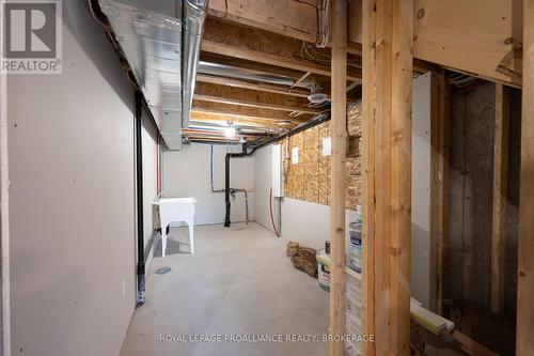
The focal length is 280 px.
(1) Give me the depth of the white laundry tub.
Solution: 4.33 m
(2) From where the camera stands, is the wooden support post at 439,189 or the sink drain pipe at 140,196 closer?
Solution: the wooden support post
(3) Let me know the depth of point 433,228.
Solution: 2.39 m
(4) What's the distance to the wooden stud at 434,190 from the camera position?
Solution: 2.38 m
